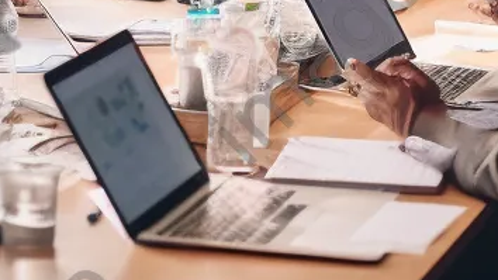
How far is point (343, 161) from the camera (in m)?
2.50
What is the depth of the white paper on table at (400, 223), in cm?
222.7
